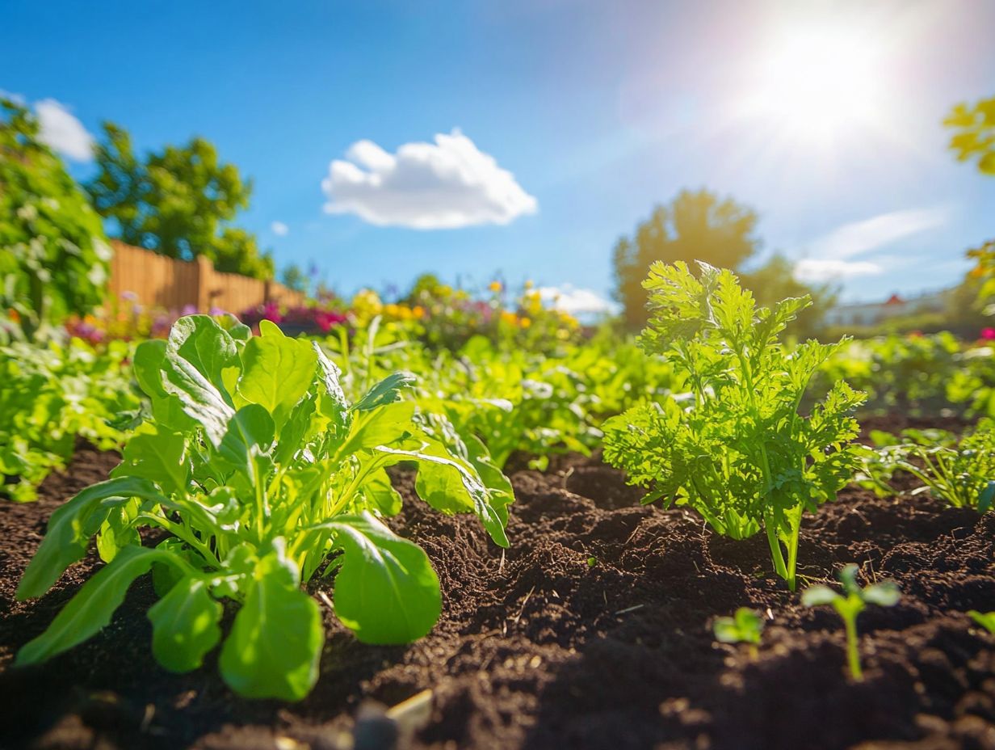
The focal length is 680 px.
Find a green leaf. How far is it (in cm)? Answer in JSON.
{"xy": [91, 604], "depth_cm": 32.7}
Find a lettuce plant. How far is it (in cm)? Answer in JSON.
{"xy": [260, 511], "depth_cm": 35.4}
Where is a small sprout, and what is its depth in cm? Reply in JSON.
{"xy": [852, 607], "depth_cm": 28.1}
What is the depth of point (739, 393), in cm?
41.2
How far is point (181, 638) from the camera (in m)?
0.310
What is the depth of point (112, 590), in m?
0.330
